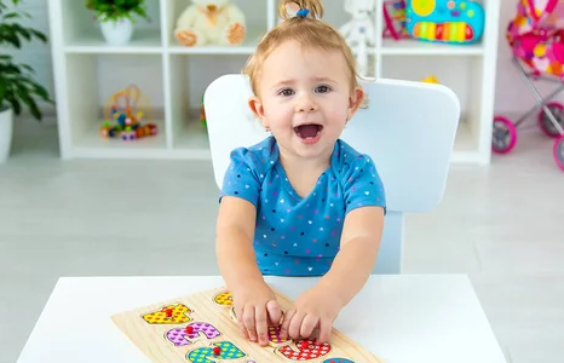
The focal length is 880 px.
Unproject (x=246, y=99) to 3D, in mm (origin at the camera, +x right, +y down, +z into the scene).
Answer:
(-51, -116, 1253)

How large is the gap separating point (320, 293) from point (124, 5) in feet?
8.29

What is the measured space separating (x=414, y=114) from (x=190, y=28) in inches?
86.6

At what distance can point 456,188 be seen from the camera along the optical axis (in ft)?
9.76

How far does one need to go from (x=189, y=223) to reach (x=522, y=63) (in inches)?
65.4

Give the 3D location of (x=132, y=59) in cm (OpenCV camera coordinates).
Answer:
(-63, -52, 374)

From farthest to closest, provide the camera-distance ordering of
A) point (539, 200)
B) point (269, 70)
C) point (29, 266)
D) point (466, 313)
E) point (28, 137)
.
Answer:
1. point (28, 137)
2. point (539, 200)
3. point (29, 266)
4. point (269, 70)
5. point (466, 313)

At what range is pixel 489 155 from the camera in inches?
127

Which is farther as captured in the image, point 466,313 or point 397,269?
point 397,269

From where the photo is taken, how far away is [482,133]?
3.20 meters

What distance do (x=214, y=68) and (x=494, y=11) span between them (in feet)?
3.96

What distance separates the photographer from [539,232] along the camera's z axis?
2.58 metres

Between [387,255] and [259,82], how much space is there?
336mm

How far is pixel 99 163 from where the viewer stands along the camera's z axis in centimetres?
327

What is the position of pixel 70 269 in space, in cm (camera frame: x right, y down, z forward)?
(-56, 23, 235)

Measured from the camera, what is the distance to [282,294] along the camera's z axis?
3.22 ft

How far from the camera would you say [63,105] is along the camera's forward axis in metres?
3.28

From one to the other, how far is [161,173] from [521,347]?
1.60 meters

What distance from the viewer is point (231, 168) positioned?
121 centimetres

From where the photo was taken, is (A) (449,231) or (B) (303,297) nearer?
(B) (303,297)

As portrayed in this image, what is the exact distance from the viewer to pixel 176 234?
259 centimetres

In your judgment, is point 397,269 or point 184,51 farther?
point 184,51

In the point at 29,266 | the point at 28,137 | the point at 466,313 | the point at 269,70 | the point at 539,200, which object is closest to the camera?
the point at 466,313
